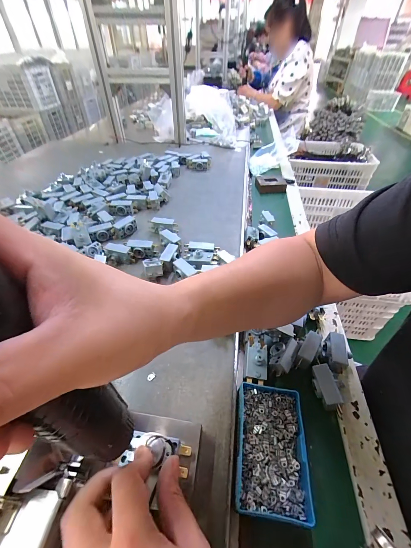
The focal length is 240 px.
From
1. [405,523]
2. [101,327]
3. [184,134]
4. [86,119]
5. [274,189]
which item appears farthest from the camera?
[86,119]

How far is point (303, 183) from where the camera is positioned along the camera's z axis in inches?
53.76

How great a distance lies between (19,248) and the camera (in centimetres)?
8.8

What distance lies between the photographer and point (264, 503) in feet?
0.75

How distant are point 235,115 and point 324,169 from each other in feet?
1.81

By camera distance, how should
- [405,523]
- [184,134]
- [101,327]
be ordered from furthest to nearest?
[184,134] → [405,523] → [101,327]

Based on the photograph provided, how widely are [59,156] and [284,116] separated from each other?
1423 millimetres

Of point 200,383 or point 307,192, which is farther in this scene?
point 307,192

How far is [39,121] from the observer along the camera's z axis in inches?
77.03

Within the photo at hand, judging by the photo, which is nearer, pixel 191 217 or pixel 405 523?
pixel 405 523

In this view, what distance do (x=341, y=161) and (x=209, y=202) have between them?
3.559ft

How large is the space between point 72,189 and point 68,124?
2080mm

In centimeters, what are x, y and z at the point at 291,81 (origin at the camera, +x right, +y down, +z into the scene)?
(54.6, -123.3, 153.2)

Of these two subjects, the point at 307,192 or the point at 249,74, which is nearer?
the point at 307,192

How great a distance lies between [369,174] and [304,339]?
1326 mm

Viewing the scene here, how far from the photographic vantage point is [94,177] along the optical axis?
624mm

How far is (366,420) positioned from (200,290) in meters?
0.29

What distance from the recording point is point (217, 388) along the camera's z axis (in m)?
0.29

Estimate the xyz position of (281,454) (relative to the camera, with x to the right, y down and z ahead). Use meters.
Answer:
(0.082, 0.195, 0.259)

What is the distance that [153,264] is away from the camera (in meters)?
0.39

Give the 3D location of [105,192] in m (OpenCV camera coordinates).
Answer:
(-0.245, -0.199, 0.586)

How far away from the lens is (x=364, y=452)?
0.868 feet

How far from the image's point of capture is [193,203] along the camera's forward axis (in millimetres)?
601
